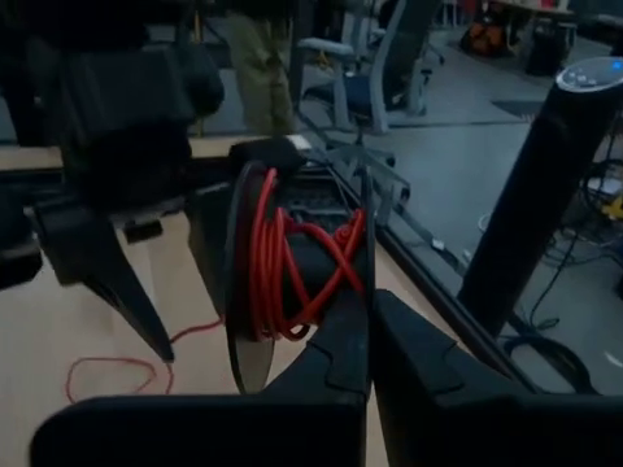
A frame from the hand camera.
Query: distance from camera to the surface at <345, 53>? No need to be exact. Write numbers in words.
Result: One hundred eighty-two centimetres
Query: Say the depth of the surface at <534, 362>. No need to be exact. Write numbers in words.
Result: One hundred forty-eight centimetres
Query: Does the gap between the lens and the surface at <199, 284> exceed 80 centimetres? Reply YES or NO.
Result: NO
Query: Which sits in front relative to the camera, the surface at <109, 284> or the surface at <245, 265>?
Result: The surface at <245, 265>
